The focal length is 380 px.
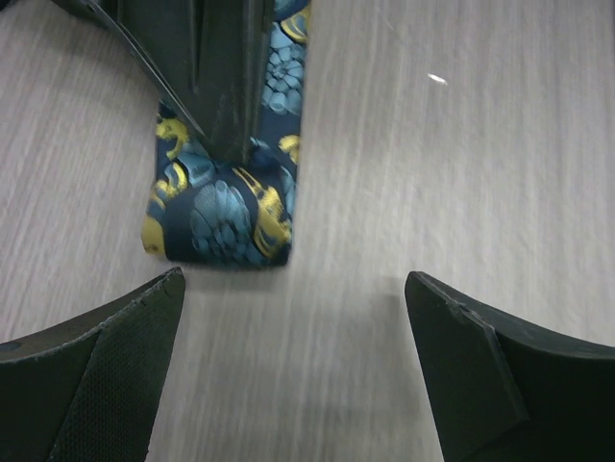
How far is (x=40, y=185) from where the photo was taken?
17.0 centimetres

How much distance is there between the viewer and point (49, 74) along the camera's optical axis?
184mm

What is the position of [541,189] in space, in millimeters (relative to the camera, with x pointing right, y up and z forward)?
(114, 21, 183)

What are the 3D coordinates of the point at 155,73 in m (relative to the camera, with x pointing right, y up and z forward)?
(-0.060, 0.062, 0.146)

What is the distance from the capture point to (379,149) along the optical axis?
18.3 centimetres

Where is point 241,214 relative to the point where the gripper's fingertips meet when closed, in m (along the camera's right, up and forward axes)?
(-0.022, 0.025, -0.006)

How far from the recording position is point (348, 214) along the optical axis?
0.174 m

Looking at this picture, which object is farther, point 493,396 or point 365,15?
point 365,15

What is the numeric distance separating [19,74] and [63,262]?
99 mm

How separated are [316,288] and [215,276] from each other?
1.73 inches

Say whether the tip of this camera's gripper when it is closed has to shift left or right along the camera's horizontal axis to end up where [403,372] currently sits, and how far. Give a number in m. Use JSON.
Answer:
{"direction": "right", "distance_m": 0.043}

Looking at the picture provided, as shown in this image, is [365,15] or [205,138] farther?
[365,15]

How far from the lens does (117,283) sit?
16.0 centimetres

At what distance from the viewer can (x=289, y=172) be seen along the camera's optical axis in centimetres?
16.4

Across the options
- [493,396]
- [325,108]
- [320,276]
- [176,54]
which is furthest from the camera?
[325,108]

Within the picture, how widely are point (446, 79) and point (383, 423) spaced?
0.552ft

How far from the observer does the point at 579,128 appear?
19.3 centimetres

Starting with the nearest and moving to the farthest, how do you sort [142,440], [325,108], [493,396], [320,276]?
[493,396]
[142,440]
[320,276]
[325,108]

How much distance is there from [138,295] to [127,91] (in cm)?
11.7

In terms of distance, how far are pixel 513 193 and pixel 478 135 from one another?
3.4 cm

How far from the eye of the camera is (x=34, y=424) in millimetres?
65

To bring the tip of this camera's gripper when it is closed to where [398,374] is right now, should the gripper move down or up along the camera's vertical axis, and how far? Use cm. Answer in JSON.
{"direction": "down", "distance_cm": 4.1}

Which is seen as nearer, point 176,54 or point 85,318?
point 85,318

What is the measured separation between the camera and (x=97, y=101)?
0.182 metres

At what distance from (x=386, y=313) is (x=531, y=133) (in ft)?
0.394

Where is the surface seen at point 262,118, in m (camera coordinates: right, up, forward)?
(-0.021, 0.051, 0.170)

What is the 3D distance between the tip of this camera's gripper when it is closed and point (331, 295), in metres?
0.022
